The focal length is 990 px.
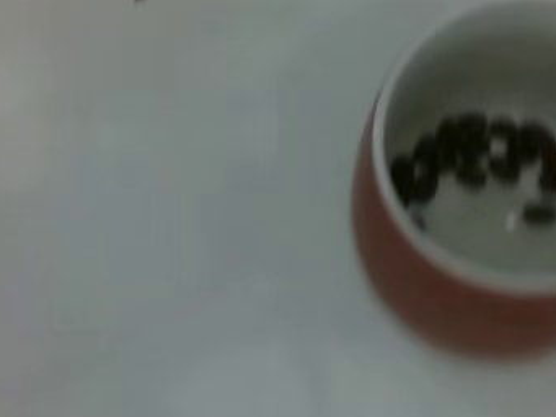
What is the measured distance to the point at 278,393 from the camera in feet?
0.953

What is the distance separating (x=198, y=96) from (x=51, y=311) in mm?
81

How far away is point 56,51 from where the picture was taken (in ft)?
1.067

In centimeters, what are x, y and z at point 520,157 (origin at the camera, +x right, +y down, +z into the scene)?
(7.4, -1.6, 30.1)

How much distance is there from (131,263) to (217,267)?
0.026m

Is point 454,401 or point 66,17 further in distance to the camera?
point 66,17

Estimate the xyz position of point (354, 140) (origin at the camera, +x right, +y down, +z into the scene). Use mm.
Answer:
(24, -21, 312)

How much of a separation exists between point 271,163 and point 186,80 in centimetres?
3.9

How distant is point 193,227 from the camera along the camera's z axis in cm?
30.7

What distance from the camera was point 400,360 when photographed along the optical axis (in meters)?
0.291

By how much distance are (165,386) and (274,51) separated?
0.112 metres

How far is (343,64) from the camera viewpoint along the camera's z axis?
31.9cm

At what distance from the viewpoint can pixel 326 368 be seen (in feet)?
0.957

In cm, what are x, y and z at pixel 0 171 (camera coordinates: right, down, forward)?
(-8.6, -1.1, 31.5)

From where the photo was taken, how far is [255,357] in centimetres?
29.4

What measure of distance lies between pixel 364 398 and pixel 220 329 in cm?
4.8

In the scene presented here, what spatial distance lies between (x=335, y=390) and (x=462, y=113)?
0.093 meters

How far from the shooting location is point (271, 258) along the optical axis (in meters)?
0.303

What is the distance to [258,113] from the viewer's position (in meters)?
0.316
